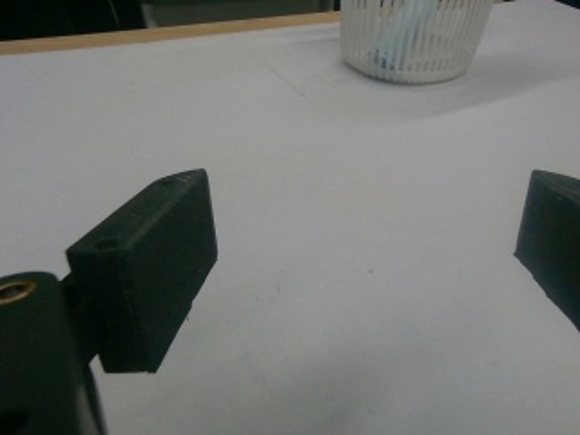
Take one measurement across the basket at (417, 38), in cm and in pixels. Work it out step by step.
Actual span ~ 12.0 cm
Opposite edges: (341, 42), (479, 42)
Span in the image = 479 - 341 = 138 px
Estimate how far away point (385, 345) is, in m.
0.154
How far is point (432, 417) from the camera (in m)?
0.135
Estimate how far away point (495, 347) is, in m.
0.158
